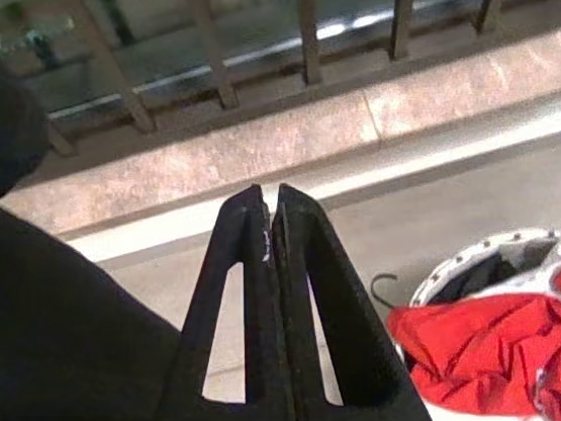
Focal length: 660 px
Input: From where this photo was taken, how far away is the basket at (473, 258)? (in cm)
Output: Its depth is about 91.3 cm.
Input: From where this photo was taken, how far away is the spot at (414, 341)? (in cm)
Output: Its depth is about 85.3 cm.
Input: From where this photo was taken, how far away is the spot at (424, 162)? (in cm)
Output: Its depth is about 124.0 cm.
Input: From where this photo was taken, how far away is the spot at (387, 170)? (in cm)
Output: Its depth is about 123.6 cm.
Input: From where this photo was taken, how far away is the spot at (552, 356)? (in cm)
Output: Its depth is about 80.7 cm.
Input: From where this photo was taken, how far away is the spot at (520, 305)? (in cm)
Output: Its depth is about 85.0 cm.
